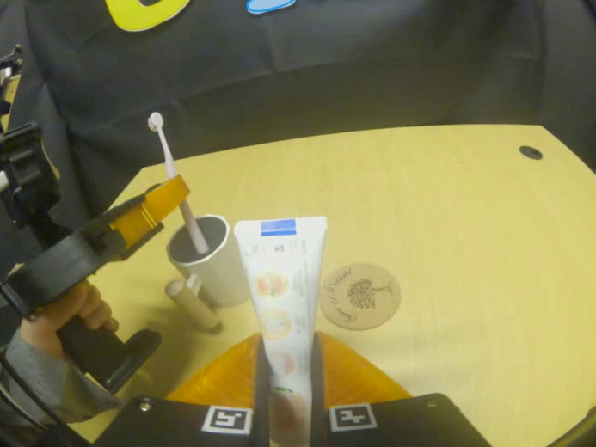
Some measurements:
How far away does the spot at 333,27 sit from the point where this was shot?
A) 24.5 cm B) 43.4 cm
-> B) 43.4 cm
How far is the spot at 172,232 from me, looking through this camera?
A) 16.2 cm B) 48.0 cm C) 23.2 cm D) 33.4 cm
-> B) 48.0 cm
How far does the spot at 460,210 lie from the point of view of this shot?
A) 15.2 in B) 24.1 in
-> A) 15.2 in
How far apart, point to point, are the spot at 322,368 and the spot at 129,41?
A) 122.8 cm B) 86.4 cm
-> B) 86.4 cm
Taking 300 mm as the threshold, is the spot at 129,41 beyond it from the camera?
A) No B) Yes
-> B) Yes
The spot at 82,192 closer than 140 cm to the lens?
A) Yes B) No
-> A) Yes
